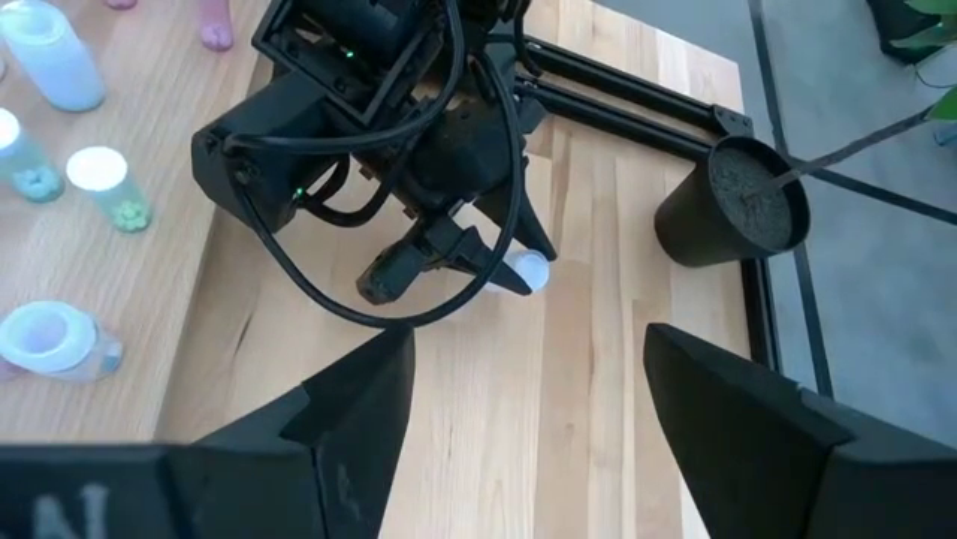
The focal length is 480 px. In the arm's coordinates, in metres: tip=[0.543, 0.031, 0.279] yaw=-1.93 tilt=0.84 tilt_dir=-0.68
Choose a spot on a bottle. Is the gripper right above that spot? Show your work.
Bottle: pixel (51, 53)
Where the gripper would land: (371, 442)
Gap right in the image ≈ -0.219 m
Gap up in the image ≈ 0.201 m
Image right, in the arm's axes = (cos(yaw), sin(yaw)) = (cos(-1.93), sin(-1.93)) = (-0.352, -0.936)
Image up, in the arm's axes = (-sin(yaw), cos(yaw)) = (0.936, -0.352)
Move = gap right * image right + gap up * image up = -0.219 * (-0.352, -0.936) + 0.201 * (0.936, -0.352) = (0.265, 0.134) m
New position = tip + move = (0.543, 0.031) + (0.265, 0.134) = (0.808, 0.165) m
Length of the move = sqrt(0.265^2 + 0.134^2) = 0.297 m
Lined up (within 0.02 m)? 0.297 >= 0.02, so no
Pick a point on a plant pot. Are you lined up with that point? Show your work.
Plant pot: pixel (703, 238)
Where the gripper would land: (371, 442)
Gap right in the image ≈ 0.292 m
Gap up in the image ≈ 0.189 m
Image right, in the arm's axes = (cos(yaw), sin(yaw)) = (cos(-1.93), sin(-1.93)) = (-0.352, -0.936)
Image up, in the arm's axes = (-sin(yaw), cos(yaw)) = (0.936, -0.352)
Move = gap right * image right + gap up * image up = 0.292 * (-0.352, -0.936) + 0.189 * (0.936, -0.352) = (0.074, -0.340) m
New position = tip + move = (0.543, 0.031) + (0.074, -0.340) = (0.617, -0.309) m
Length of the move = sqrt(0.074^2 + (-0.340)^2) = 0.348 m
Lined up (within 0.02 m)? 0.348 >= 0.02, so no
